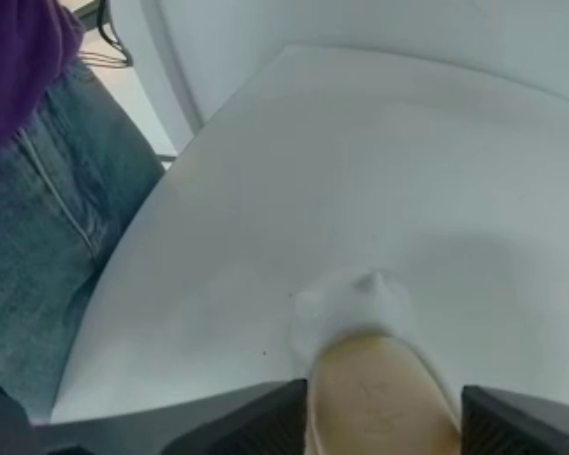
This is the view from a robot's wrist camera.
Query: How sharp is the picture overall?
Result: Somewhat soft and blurry
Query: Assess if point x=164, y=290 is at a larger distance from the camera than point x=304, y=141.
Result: no
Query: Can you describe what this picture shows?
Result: A gripper holds a rounded tan object over a white table, with a person in jeans and a purple top standing at the left.
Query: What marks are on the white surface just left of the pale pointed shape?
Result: A few tiny dark specks
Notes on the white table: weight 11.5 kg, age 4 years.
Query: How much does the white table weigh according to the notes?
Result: The white table weighs 11.5 kg.
